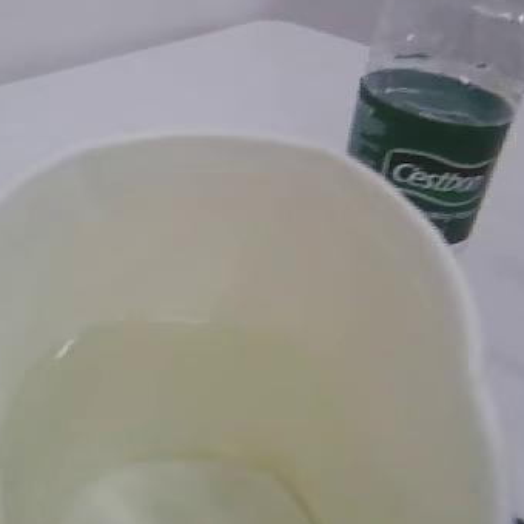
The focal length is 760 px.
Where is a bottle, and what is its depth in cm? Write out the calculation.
Position in the image: (444, 79)
Edge pixels: (371, 50), (521, 94)
Size in pixels = √((521 − 371)² + (94 − 50)²) = 156 px
True size ≈ 5.8 cm
Depth = focal length × true size / size in pixels = 760 × 5.8 / 156 = 28.3 cm
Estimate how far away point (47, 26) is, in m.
0.52
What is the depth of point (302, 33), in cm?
67.1
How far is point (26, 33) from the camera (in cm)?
50.6
